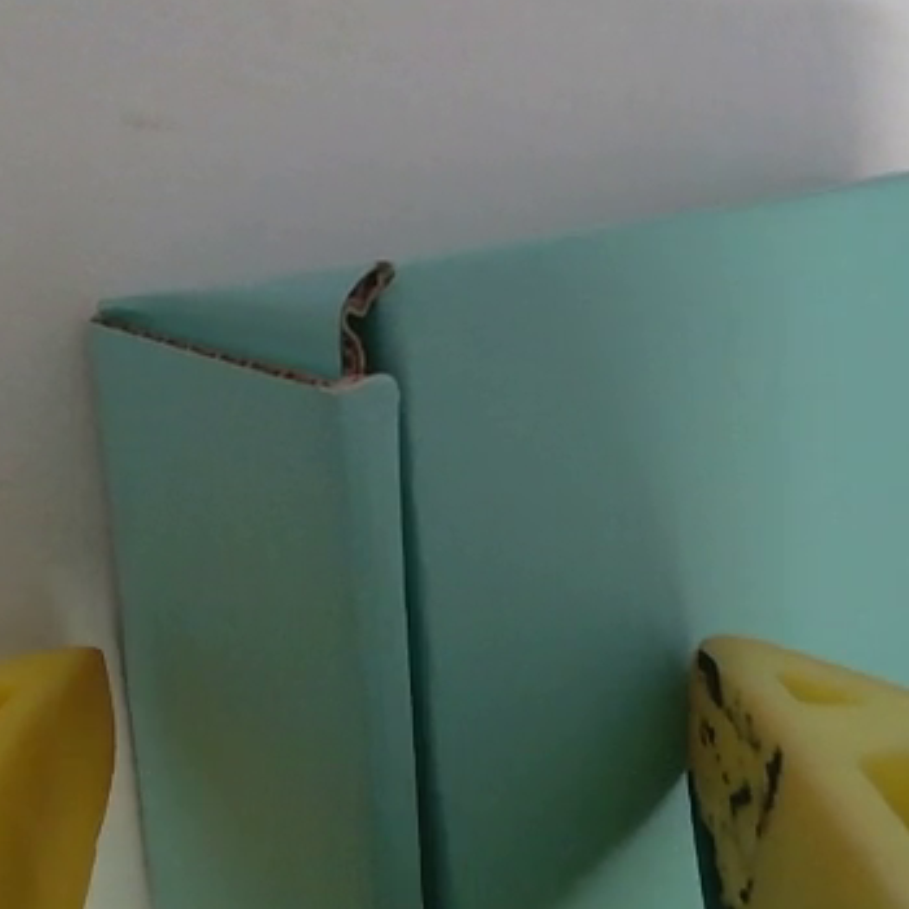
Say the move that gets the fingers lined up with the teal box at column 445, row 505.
0.3 cm right, then 2.8 cm up

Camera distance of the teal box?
roughly 7.3 cm

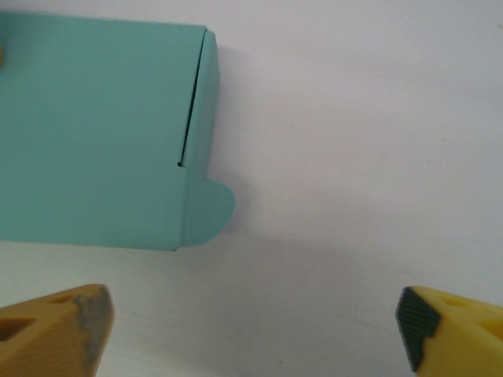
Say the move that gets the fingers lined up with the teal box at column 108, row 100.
7.7 cm left, then 4.4 cm up

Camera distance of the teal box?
roughly 15.9 cm

